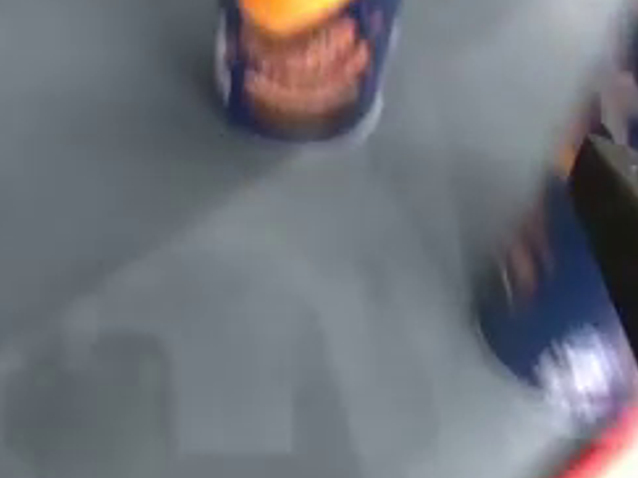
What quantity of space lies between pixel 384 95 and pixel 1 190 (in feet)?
0.52

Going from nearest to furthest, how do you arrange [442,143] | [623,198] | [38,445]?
[623,198] < [38,445] < [442,143]

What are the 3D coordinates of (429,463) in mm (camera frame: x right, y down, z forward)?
(32, 69, 271)

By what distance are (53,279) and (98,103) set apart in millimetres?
84

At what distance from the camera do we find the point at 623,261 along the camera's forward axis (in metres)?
0.12

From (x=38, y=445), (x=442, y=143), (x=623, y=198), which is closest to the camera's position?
(x=623, y=198)

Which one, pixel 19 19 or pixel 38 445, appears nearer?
pixel 38 445

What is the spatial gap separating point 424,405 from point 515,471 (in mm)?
32

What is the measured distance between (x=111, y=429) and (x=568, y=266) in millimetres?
145

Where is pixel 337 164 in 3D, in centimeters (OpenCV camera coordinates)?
(0.6, -2.8, 33.0)

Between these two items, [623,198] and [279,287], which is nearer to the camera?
[623,198]

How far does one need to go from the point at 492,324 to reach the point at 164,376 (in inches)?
4.30

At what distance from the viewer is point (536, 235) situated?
261 mm

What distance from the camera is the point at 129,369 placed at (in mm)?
278

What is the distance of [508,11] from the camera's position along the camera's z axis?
381 mm

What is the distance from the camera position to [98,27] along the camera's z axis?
364mm

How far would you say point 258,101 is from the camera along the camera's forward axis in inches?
12.64

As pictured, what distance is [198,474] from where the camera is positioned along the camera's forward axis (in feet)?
0.86

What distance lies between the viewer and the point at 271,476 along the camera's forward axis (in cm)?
26.4

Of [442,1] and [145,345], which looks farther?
[442,1]

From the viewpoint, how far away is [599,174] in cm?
12.7

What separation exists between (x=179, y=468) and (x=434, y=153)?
0.506ft

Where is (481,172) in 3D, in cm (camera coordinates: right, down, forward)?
(6.0, -2.5, 33.3)
